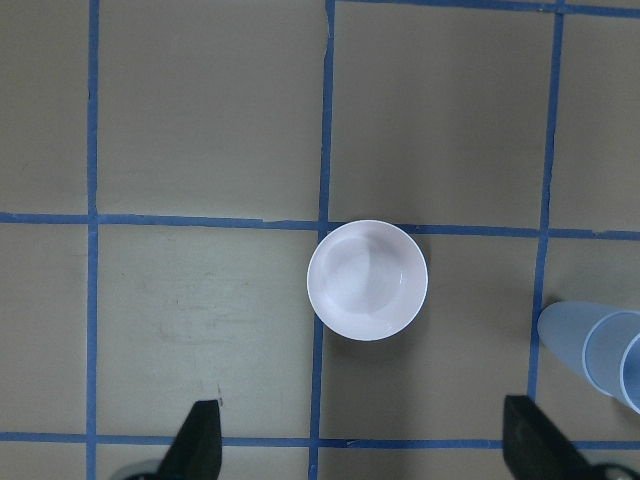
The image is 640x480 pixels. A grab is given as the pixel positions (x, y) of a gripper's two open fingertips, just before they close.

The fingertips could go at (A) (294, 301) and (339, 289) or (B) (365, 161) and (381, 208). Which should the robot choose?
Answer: A

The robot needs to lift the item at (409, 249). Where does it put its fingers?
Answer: [[381, 261], [414, 231]]

